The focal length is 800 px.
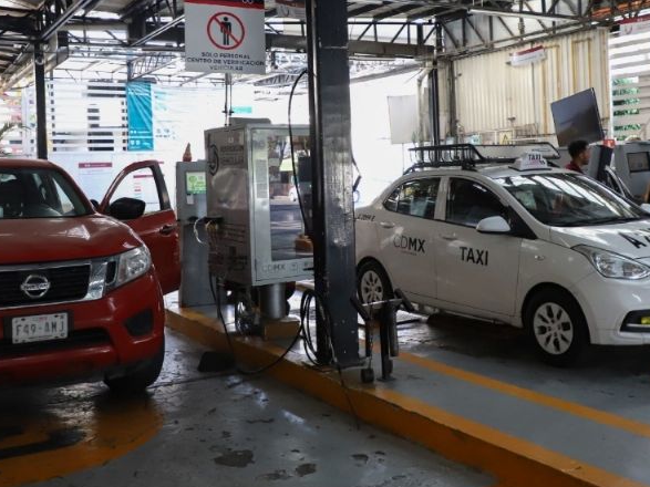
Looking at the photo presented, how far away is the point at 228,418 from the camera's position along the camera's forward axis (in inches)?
210

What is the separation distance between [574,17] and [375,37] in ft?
16.9

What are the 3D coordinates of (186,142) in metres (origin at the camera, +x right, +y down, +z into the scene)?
(-4.18, -3.07, 24.29)

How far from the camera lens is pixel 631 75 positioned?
54.5ft

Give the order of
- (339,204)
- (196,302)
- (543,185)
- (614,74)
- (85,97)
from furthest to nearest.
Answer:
(85,97)
(614,74)
(196,302)
(543,185)
(339,204)

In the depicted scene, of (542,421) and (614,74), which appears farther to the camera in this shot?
(614,74)

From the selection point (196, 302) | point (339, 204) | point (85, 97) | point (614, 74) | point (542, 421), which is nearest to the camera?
point (542, 421)

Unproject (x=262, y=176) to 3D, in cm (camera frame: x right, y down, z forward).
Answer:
(-52, -56, 670)

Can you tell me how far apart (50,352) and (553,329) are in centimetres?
362

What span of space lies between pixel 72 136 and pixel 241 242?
17520 mm

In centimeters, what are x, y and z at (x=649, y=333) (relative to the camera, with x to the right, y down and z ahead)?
(233, 65, 573)

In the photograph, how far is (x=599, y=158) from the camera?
32.6 feet

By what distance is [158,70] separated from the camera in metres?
23.8

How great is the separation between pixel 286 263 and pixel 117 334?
2.25m

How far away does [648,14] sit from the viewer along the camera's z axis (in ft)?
49.5

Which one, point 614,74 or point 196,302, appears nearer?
point 196,302

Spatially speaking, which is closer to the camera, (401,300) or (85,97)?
(401,300)

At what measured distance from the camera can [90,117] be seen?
2301 cm

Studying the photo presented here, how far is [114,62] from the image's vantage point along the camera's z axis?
2328cm

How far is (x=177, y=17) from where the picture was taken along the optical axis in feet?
51.6

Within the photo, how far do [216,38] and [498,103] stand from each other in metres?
13.1

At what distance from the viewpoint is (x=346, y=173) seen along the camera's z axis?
18.7 ft

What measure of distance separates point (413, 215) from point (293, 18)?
9026 mm
